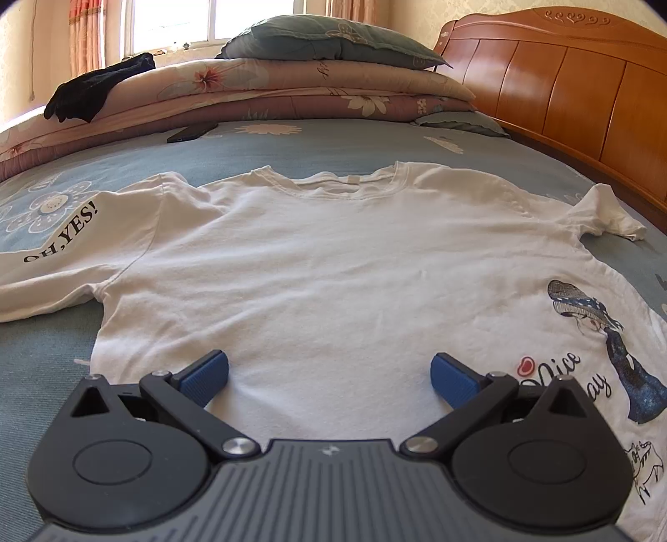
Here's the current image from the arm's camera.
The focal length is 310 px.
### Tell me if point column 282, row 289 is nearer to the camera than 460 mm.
Yep.

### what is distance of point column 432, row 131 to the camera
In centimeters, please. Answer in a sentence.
Along the camera's viewing axis, point column 432, row 131 is 77.6 cm out.

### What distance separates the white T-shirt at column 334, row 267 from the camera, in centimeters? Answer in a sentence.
The range from the camera to the white T-shirt at column 334, row 267 is 22.2 cm.

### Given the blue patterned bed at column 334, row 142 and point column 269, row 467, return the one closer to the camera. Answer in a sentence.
Between the blue patterned bed at column 334, row 142 and point column 269, row 467, the one that comes first in depth is point column 269, row 467.

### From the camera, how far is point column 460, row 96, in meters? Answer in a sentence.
In this image, the depth of point column 460, row 96 is roughly 0.914 m.

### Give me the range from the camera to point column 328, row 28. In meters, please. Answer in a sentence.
The camera sees point column 328, row 28 at a depth of 0.667 m.

